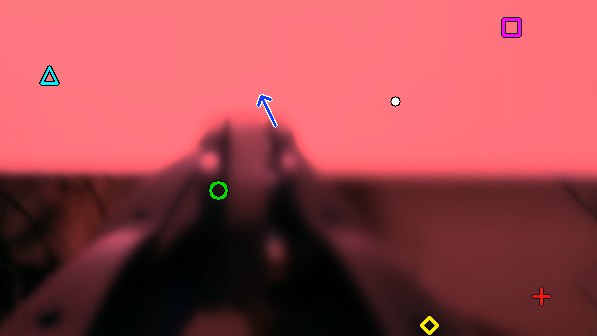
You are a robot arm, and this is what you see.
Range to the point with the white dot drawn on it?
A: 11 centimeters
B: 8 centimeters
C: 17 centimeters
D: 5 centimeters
C
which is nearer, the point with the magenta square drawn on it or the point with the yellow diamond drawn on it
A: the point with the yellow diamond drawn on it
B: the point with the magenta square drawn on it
A
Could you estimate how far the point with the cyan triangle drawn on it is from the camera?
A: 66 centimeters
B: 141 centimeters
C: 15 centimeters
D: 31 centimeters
C
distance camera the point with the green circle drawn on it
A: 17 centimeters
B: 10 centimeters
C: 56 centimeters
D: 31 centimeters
B
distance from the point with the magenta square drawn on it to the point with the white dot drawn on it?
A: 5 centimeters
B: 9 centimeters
A
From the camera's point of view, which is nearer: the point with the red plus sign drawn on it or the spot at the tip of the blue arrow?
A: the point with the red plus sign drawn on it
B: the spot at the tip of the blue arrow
B
